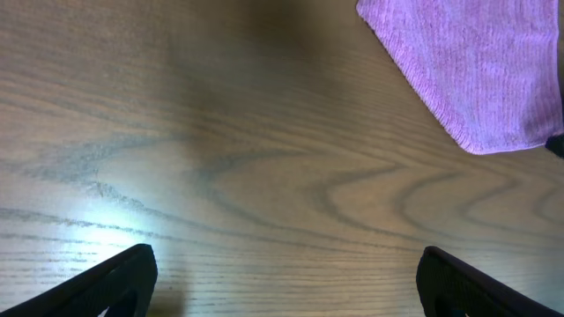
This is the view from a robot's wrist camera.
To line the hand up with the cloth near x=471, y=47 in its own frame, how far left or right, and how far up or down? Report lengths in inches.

It's 8.4 inches right and 1.7 inches up.

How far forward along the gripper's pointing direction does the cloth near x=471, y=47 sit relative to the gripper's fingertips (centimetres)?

27.6 centimetres forward.

